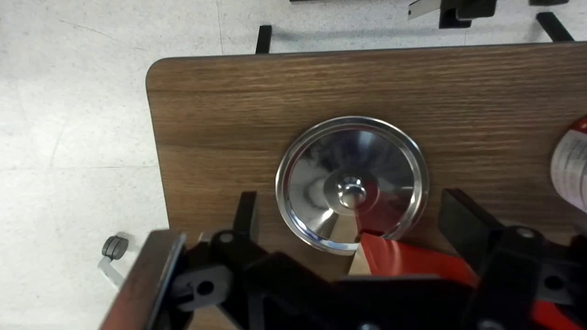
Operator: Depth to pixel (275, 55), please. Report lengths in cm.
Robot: 19.9 cm
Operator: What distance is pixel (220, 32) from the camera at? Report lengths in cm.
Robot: 86.4 cm
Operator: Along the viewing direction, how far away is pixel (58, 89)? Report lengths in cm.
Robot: 95.9 cm
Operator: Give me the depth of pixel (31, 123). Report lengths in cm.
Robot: 100.3 cm
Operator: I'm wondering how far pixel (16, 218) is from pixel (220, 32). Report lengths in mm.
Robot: 929 mm
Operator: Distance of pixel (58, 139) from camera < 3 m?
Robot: yes
